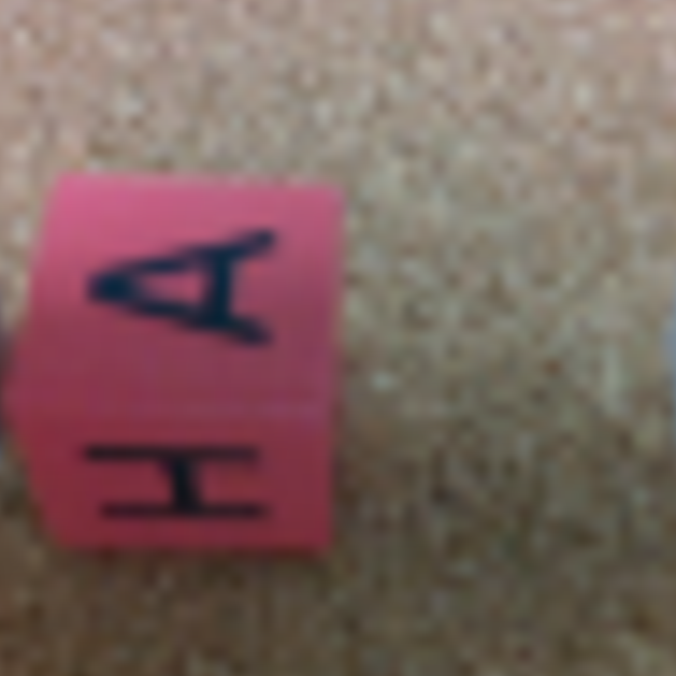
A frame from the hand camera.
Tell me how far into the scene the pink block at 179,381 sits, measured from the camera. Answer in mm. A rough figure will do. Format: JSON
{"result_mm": 152}
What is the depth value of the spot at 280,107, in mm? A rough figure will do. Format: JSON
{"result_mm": 225}
